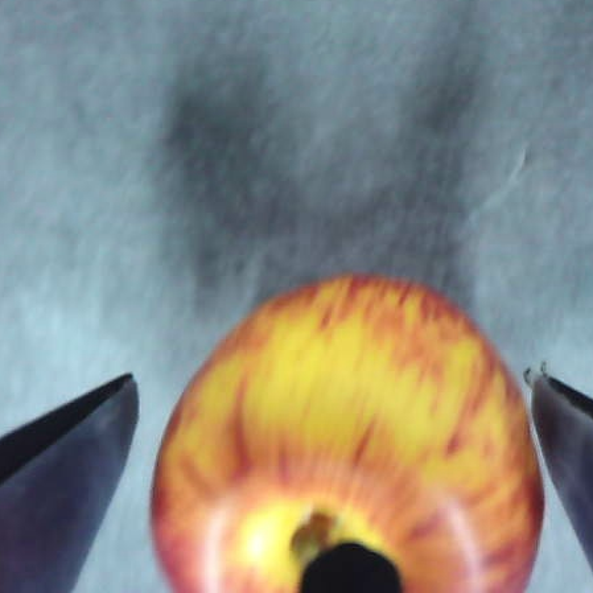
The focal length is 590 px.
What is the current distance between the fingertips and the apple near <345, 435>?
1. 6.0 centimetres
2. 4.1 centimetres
2
